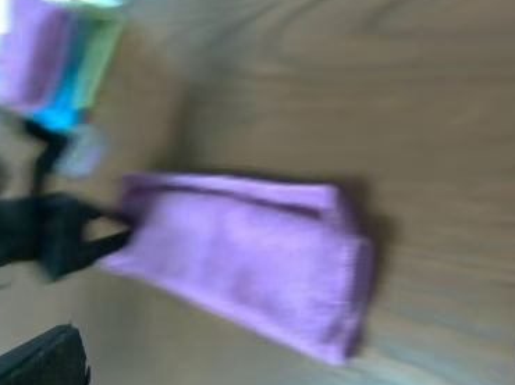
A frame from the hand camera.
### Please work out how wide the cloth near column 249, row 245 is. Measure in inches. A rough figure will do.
approximately 4 in

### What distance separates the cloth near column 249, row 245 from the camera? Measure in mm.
approximately 348 mm

